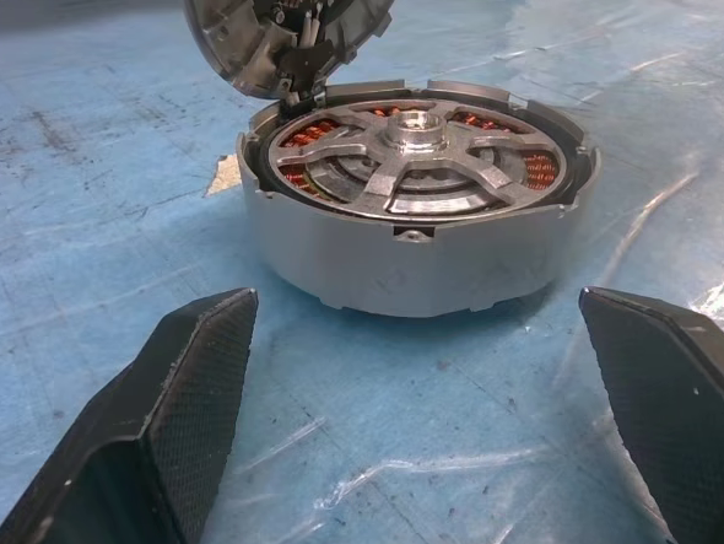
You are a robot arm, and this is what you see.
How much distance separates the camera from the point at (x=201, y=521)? 0.075 meters, roughly.
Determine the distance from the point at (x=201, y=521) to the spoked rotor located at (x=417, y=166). They're about 0.089 meters apart.
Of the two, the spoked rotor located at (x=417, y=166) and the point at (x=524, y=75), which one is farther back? The more distant is the point at (x=524, y=75).
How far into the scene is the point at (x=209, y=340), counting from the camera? It's roughly 0.079 meters from the lens.
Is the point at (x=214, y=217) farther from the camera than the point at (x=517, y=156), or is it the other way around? The point at (x=214, y=217) is more distant.
